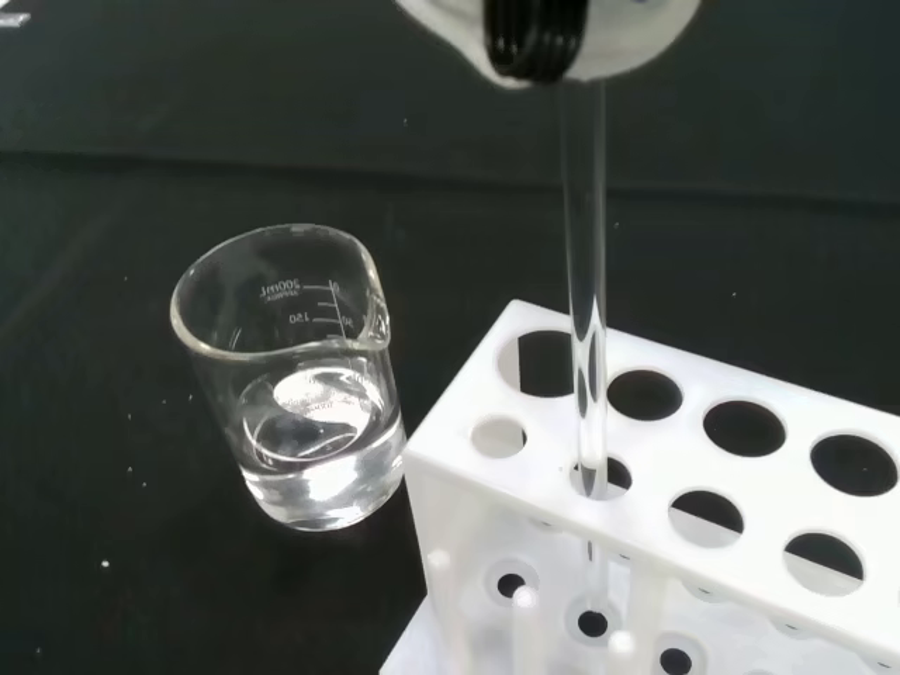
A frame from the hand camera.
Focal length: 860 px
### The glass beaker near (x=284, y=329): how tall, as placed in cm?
It's 10.0 centimetres tall.

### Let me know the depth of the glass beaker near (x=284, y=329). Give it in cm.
I'd say 33.3 centimetres.

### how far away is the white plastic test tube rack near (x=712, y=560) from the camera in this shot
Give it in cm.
I'd estimate 20.8 centimetres.

